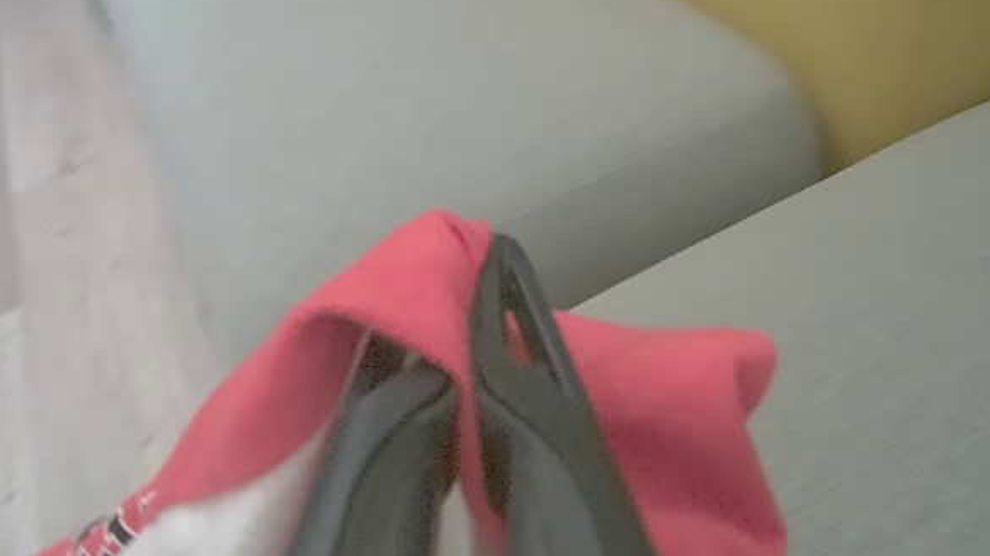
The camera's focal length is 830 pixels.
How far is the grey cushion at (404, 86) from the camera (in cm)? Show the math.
Actual size ≈ 56.9 cm
Edge pixels: (161, 159), (680, 5)
Size in the image = √((680 − 161)² + (159 − 5)²) = 541 px
Depth = focal length × actual size / size in the image = 830 × 56.9 / 541 = 87.3 cm
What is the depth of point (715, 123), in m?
0.742
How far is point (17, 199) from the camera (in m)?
1.408
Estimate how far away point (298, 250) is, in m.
0.671
